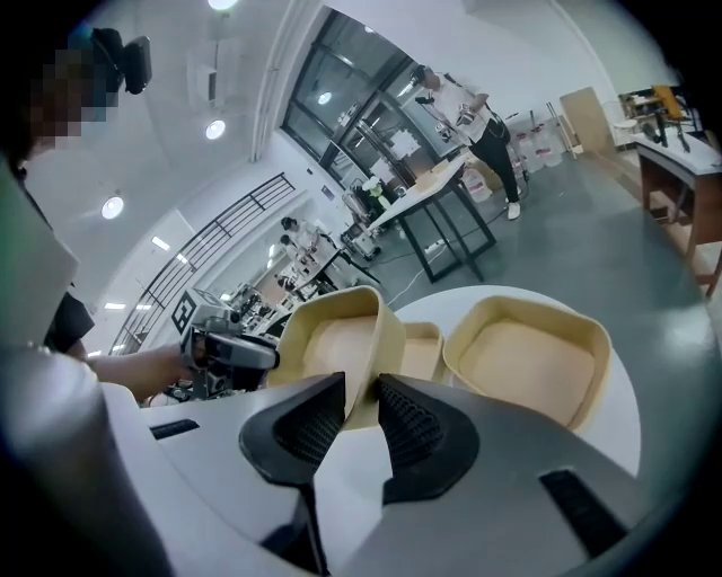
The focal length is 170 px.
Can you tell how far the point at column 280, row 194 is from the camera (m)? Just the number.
4.45
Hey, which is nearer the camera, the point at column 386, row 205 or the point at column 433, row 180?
point at column 433, row 180
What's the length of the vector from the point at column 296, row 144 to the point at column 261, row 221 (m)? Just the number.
2.35
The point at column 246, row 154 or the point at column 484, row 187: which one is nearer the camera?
point at column 484, row 187
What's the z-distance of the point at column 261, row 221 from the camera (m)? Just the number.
3.96
